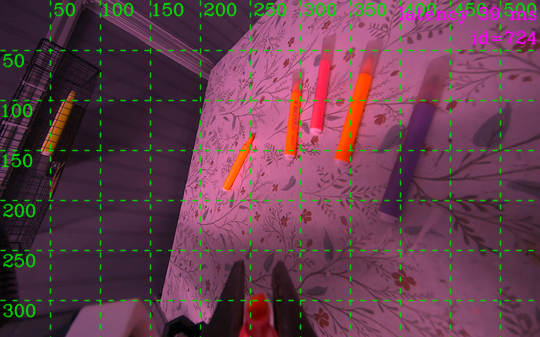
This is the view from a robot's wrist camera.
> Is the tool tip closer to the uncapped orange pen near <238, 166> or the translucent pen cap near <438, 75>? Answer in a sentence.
The jaws are nearer to one of the uncapped orange pen near <238, 166> and the translucent pen cap near <438, 75>, namely the translucent pen cap.
